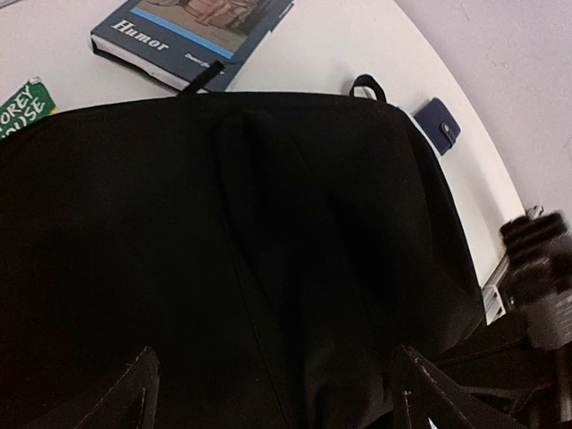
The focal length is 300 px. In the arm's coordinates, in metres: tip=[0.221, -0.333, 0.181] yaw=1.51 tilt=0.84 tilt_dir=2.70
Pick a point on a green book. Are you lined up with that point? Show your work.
Green book: at (22, 107)
Spot straight below the gripper: (222, 335)
Gap right in the picture ≈ -0.209 m
Gap up in the picture ≈ 0.183 m
Picture right, in the arm's axes = (cos(yaw), sin(yaw)) = (cos(1.51), sin(1.51)) = (0.061, 0.998)
Picture up, in the arm's axes = (-sin(yaw), cos(yaw)) = (-0.998, 0.061)
Move = gap right × picture right + gap up × picture up = -0.209 × (0.061, 0.998) + 0.183 × (-0.998, 0.061) = (-0.195, -0.197) m
New position = tip + move = (0.221, -0.333) + (-0.195, -0.197) = (0.026, -0.530) m
Length of the move = √((-0.195)² + (-0.197)²) = 0.277 m
Lined up (within 0.02 m)? 0.277 ≥ 0.02, so no
